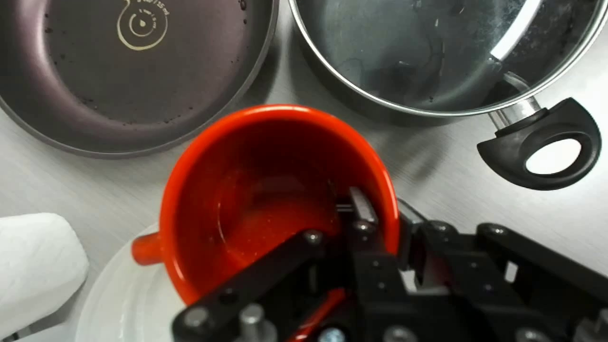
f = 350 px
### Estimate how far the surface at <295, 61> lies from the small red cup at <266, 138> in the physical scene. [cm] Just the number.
23.5

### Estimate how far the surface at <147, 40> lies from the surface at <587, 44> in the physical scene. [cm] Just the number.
40.8

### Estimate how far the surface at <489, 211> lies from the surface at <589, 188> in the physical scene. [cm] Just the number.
10.0

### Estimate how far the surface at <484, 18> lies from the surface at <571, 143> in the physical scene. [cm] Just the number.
15.7

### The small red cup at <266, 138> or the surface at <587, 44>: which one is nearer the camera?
small red cup at <266, 138>

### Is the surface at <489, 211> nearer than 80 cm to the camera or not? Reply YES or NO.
YES

